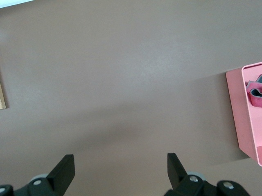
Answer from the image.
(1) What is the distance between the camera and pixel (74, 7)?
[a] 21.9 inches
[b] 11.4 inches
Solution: [a]
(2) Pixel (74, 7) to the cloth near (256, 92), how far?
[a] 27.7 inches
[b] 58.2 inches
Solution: [a]
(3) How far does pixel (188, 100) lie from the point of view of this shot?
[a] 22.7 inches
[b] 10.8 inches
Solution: [a]
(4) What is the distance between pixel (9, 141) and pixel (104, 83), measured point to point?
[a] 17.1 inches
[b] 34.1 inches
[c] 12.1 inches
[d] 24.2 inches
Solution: [a]
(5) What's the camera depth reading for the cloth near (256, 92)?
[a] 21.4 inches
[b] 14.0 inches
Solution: [a]
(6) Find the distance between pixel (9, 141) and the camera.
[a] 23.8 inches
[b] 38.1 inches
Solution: [a]
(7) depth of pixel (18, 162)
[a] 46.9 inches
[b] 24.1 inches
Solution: [b]
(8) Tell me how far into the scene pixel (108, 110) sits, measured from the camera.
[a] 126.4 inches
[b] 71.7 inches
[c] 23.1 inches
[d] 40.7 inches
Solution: [c]
